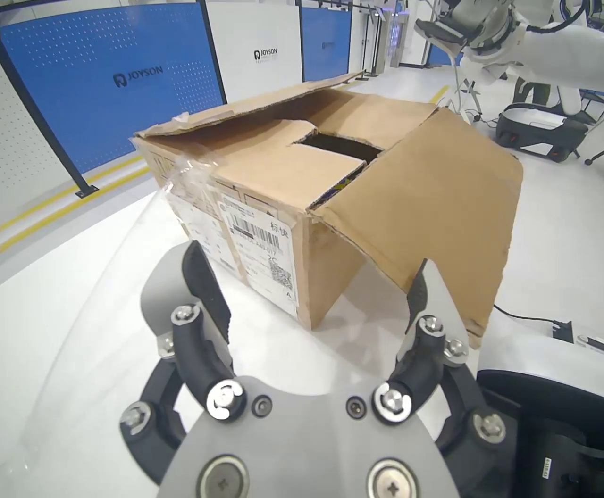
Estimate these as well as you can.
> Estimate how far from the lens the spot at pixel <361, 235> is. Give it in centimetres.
14.0 centimetres
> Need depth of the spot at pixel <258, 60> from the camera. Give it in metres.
2.377 metres
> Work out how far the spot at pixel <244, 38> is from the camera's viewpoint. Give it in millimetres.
2138 millimetres
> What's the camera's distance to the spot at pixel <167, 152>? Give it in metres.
0.204 metres
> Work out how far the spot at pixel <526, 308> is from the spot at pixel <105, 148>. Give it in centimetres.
282.9 centimetres
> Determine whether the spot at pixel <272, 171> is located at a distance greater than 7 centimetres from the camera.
yes
